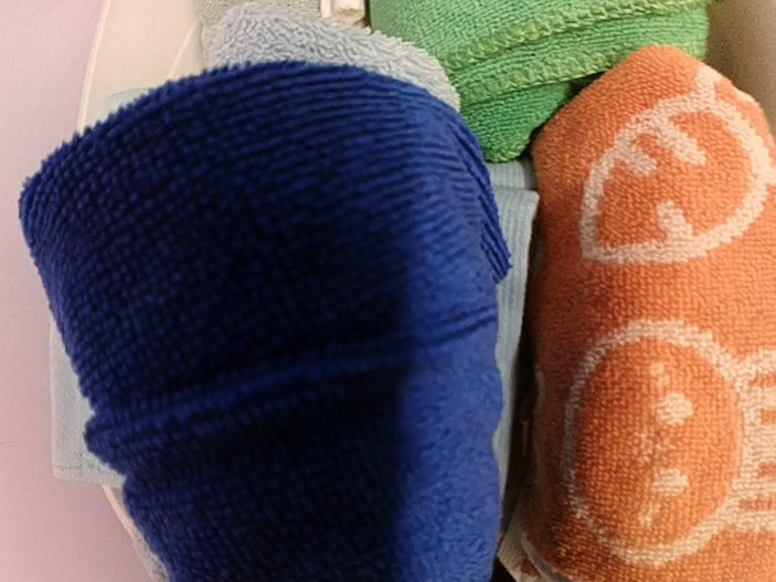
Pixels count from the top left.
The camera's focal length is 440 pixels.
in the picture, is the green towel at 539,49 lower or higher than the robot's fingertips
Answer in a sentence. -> The green towel at 539,49 is higher in the picture.
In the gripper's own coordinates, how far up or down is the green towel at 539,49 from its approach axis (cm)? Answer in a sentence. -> Move 10.8 centimetres up.
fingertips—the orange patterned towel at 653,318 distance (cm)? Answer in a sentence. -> The orange patterned towel at 653,318 is 7.9 centimetres away.
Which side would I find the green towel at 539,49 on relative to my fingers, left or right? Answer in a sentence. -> The answer is right.
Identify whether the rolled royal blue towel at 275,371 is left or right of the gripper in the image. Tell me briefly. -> Confirmed: left.
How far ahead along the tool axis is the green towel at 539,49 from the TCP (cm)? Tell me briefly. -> Roughly 4.1 centimetres.
